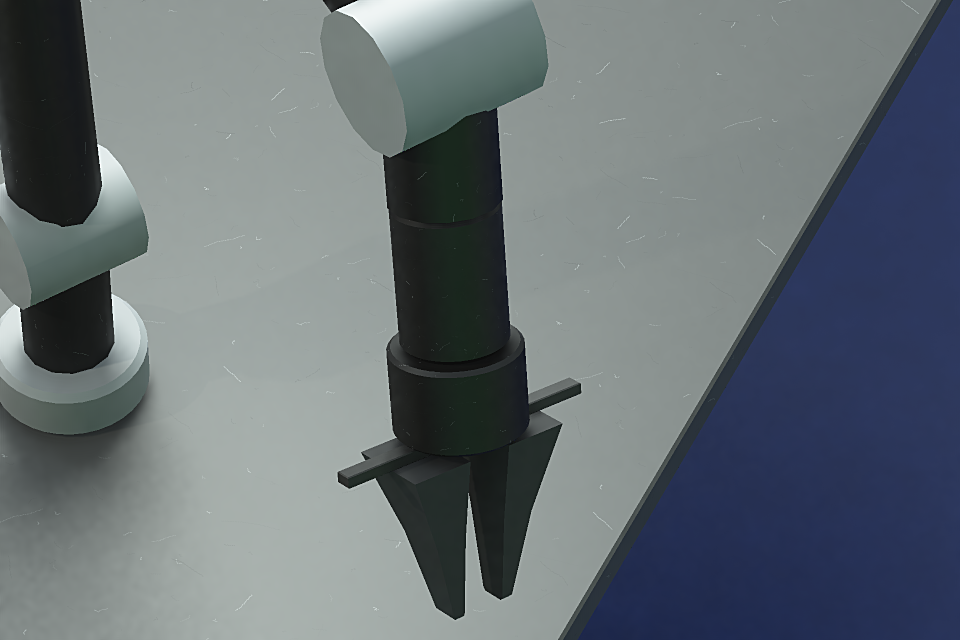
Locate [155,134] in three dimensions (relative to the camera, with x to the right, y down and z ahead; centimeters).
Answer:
(-19.9, -11.4, 219.9)

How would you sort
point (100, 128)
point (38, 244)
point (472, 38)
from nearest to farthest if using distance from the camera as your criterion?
point (472, 38) < point (38, 244) < point (100, 128)

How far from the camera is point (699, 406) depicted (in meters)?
2.068

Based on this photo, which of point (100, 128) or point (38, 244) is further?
point (100, 128)

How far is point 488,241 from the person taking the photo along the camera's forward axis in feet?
5.181

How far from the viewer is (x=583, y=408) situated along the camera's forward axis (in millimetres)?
2063

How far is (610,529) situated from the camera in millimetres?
2004

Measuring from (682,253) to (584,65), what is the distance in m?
0.169

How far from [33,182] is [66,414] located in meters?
0.167

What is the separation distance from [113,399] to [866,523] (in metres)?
1.190

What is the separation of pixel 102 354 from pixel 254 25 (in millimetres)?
324

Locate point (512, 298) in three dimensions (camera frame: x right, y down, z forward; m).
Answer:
(0.019, -0.013, 2.118)

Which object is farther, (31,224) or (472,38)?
(31,224)

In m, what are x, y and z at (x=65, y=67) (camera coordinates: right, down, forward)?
(-0.216, -0.131, 1.863)

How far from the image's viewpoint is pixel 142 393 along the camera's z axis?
2051mm

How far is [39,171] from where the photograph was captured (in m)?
1.906

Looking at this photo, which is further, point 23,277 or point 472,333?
point 23,277

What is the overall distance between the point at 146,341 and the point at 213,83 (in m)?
0.246

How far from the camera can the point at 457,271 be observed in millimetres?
1577

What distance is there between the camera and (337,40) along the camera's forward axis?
1547mm

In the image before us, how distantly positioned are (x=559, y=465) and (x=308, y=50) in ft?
1.204

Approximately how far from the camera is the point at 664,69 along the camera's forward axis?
7.384 feet

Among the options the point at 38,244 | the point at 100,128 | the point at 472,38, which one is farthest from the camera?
the point at 100,128
